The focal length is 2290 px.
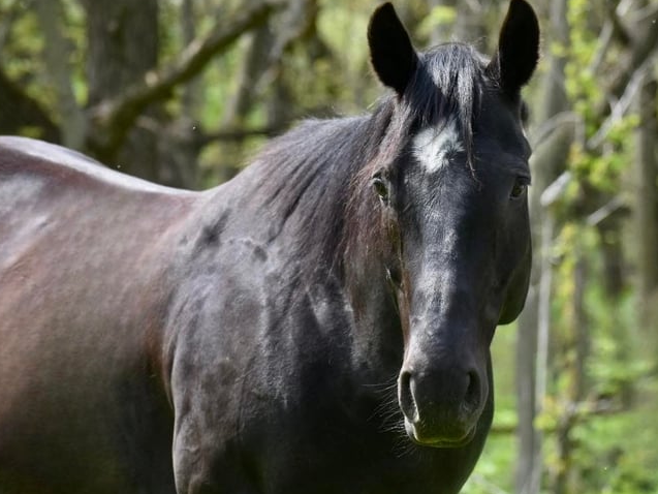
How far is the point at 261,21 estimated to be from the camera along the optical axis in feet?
62.1

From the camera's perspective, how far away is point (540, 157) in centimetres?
1661

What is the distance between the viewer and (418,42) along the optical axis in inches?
1005

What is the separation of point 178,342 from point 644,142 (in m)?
18.3

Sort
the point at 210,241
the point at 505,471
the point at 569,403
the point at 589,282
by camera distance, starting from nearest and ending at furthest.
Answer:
the point at 210,241, the point at 569,403, the point at 505,471, the point at 589,282

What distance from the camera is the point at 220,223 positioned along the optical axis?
22.6 feet

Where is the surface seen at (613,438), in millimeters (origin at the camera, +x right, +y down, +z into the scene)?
(2512, 1695, 20274)

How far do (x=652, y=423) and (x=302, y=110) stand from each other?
25.6ft

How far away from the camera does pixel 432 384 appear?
16.3ft

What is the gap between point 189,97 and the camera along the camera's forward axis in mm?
28678

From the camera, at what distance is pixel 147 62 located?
20.6 metres

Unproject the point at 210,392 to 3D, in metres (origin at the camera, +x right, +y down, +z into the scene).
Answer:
(-0.33, 0.40, 6.31)

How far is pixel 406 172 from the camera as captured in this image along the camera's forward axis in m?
5.49

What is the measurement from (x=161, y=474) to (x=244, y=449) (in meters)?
0.85

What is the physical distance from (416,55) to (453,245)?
0.89 m

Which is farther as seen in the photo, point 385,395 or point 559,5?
point 559,5

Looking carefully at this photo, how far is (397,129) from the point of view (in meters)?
5.73

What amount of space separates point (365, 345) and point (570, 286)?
452 inches

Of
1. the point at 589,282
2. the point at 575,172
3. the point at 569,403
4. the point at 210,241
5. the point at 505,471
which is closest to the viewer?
the point at 210,241

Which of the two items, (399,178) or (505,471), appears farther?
(505,471)

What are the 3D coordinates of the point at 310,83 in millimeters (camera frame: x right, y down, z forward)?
(-234, -2058, 28832)

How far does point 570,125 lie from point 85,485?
9.86m

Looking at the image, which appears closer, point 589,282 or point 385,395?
point 385,395
